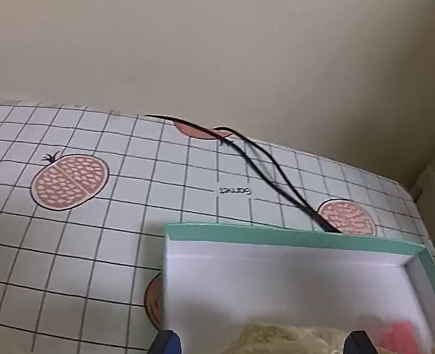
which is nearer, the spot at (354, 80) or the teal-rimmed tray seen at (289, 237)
the teal-rimmed tray seen at (289, 237)
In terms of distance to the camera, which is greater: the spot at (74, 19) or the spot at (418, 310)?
the spot at (74, 19)
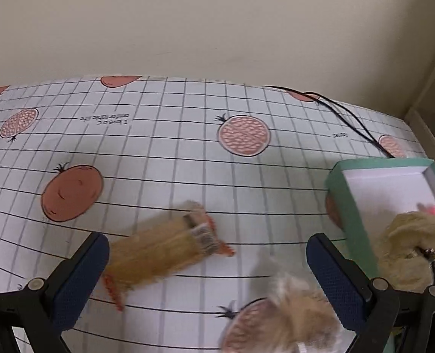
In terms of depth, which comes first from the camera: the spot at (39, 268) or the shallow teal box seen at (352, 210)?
the spot at (39, 268)
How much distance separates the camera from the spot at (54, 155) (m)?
0.216 m
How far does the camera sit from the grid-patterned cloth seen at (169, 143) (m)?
0.245 m
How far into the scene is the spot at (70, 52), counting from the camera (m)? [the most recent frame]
0.325 m
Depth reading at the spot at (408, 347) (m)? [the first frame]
0.184 m
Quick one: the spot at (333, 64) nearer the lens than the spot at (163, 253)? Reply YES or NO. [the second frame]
NO
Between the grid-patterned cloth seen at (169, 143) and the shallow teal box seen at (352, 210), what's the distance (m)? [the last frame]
0.198 m
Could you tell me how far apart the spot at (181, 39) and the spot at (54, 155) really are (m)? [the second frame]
0.268 m
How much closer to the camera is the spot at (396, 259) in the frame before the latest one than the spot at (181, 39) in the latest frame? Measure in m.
0.068 m
